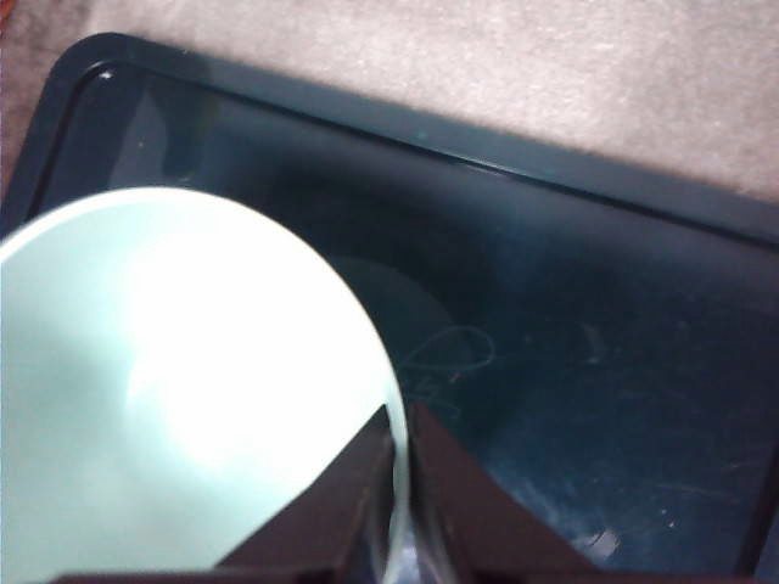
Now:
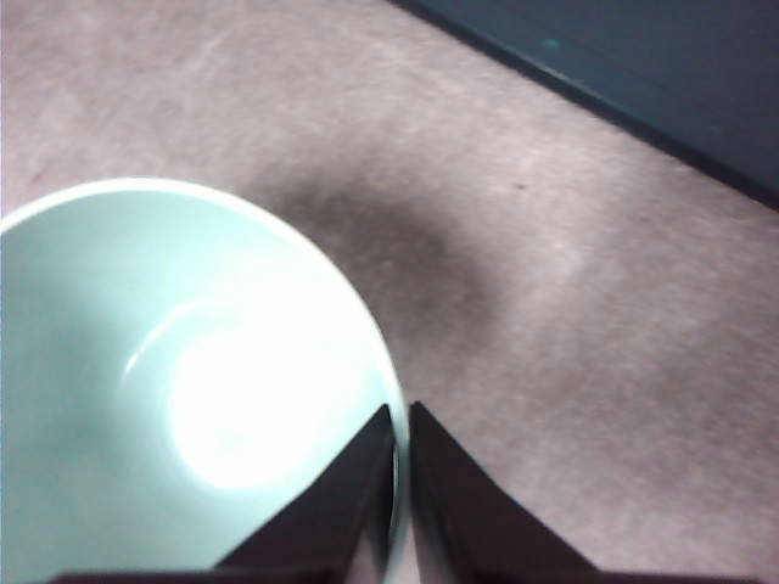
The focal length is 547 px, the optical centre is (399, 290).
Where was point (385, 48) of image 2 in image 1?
out of view
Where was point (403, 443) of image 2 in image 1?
moved
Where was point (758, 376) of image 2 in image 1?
out of view
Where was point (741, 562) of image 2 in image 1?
out of view
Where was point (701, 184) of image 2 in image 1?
out of view
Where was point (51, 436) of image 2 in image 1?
out of view
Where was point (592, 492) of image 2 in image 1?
out of view
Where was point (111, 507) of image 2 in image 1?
out of view
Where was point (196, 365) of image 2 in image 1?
out of view
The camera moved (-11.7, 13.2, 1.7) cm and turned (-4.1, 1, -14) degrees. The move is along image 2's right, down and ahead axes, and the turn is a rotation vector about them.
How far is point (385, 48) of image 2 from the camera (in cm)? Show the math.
In image 1: out of view, so can't triangulate
Depth ≈ 16.7 cm
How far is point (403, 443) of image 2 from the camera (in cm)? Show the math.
In image 1: it moved, so can't triangulate
Depth ≈ 10.5 cm
